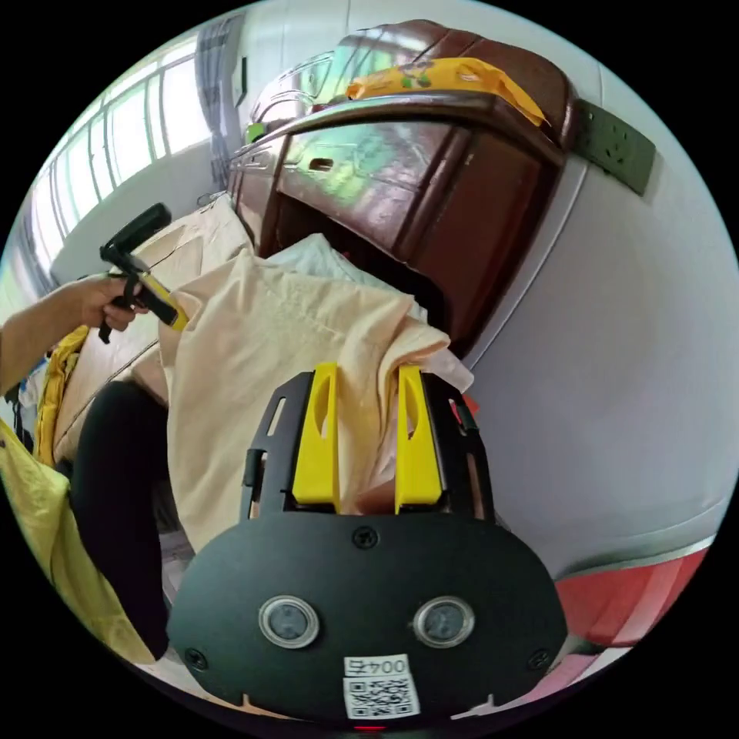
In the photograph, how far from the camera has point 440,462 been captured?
0.227 ft

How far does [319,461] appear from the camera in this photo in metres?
0.070

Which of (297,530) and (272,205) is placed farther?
(272,205)

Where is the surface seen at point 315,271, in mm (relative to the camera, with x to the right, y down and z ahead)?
(-65, -135, 252)

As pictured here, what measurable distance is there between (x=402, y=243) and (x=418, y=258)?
0.016 metres

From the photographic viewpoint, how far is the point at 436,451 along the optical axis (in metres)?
0.073

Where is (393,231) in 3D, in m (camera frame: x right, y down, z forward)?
(0.018, -0.097, 0.124)

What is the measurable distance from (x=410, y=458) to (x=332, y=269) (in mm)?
245

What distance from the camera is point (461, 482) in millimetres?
63

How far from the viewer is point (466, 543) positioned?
0.042m

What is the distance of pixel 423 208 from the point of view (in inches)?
4.26

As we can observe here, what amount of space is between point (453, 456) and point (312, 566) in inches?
2.25

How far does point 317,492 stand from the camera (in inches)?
2.42

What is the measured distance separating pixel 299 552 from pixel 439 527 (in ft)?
0.119

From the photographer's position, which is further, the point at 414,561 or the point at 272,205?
the point at 272,205

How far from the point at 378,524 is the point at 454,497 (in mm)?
27

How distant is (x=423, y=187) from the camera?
9.9 cm

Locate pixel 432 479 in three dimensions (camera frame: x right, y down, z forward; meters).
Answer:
(0.022, 0.034, 0.065)

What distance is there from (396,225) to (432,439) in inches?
5.18

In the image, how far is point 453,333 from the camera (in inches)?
11.46
